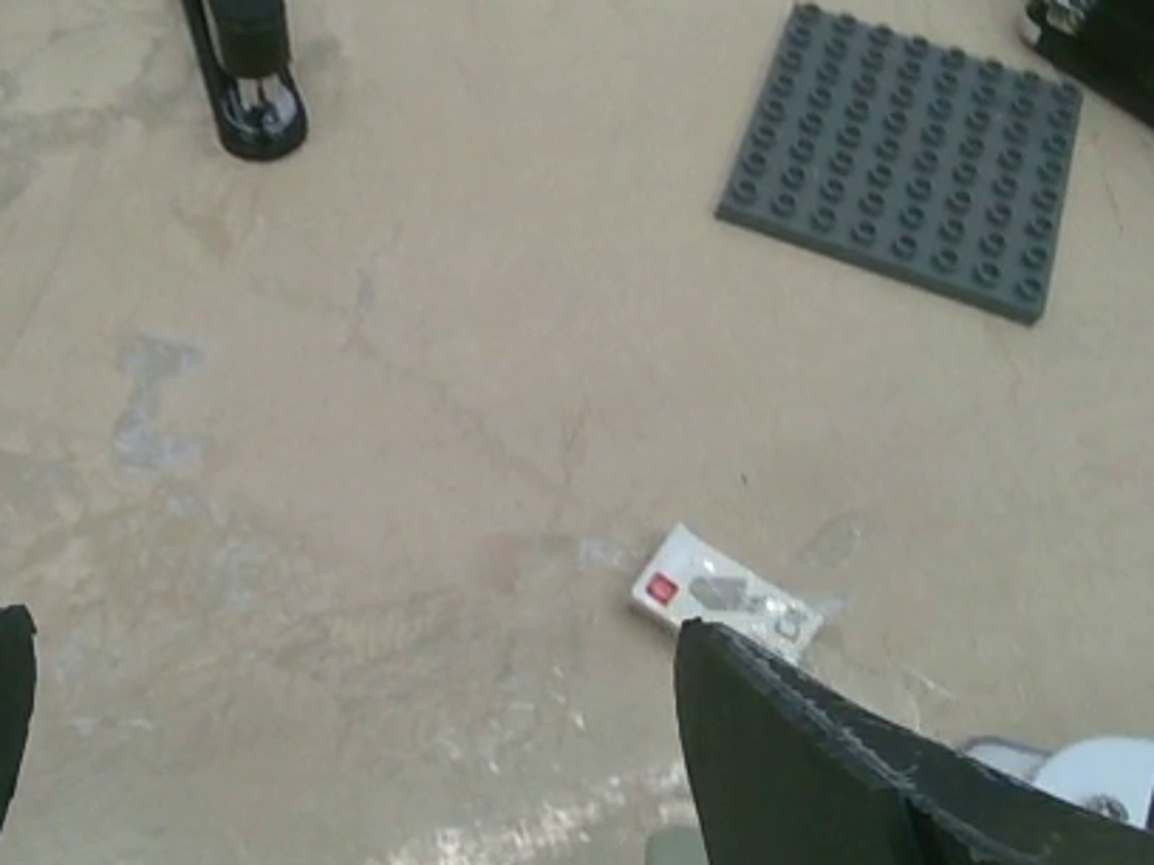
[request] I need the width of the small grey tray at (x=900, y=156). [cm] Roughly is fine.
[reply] 12 cm
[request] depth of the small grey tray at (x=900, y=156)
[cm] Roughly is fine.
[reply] 44 cm
